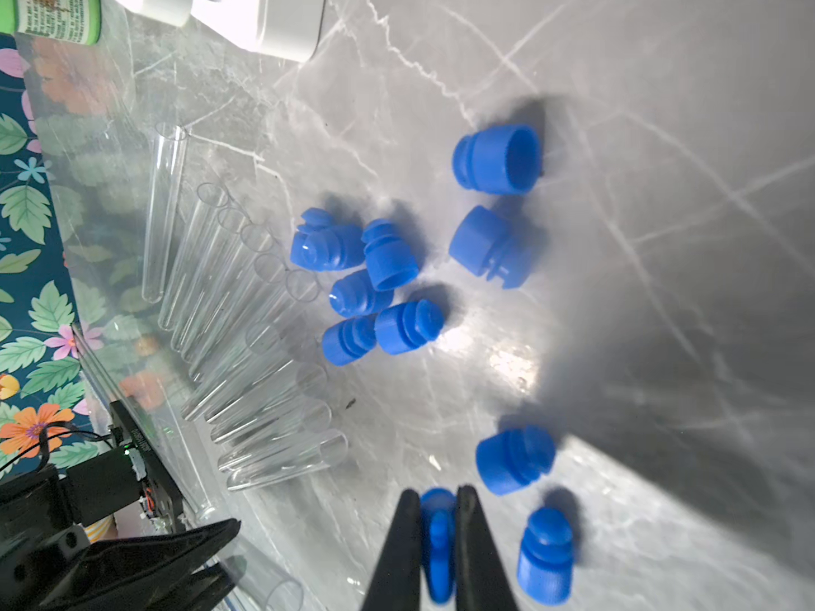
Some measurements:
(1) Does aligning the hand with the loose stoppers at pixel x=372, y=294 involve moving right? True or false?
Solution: False.
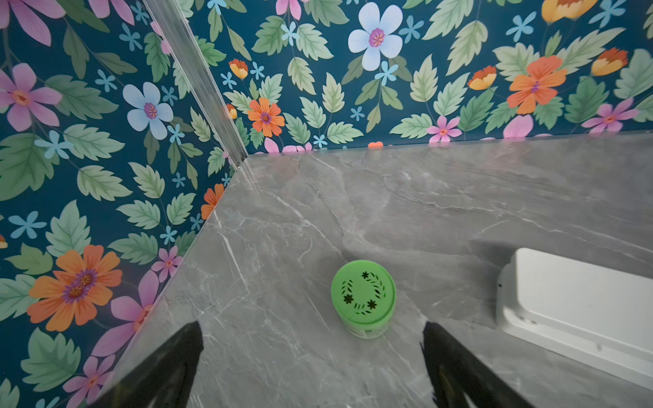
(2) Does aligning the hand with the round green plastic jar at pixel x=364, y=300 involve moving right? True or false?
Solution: True.
